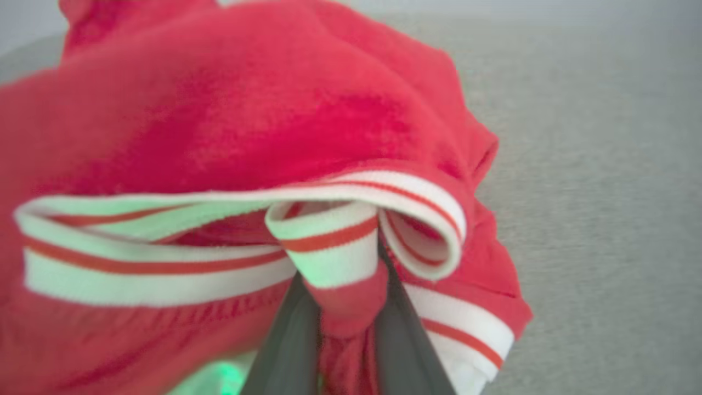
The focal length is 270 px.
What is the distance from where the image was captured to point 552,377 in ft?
0.400

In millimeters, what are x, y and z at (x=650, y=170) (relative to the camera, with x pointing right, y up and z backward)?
(202, 14, -170)

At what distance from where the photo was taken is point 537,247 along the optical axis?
0.144m

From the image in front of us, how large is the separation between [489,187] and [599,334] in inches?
3.56

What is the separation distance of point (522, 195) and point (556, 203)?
20 mm

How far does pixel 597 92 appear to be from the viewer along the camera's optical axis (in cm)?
19.9

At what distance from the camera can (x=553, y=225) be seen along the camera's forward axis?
5.91 inches

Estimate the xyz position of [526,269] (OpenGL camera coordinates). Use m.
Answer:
(0.093, -0.041, -0.140)

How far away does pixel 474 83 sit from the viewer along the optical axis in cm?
19.0

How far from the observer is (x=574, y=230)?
0.491ft

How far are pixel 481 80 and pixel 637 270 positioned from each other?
0.149 m

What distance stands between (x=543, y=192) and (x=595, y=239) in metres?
0.037

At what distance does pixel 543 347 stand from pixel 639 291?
6.9 centimetres

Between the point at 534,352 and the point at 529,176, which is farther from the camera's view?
the point at 529,176

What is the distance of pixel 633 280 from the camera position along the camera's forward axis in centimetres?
14.0

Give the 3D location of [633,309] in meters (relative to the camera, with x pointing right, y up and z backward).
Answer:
(0.151, -0.062, -0.135)

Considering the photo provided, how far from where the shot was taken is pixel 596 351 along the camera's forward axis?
127mm

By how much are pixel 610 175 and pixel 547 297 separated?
0.097 meters

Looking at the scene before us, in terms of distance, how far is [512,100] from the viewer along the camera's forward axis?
0.614 ft
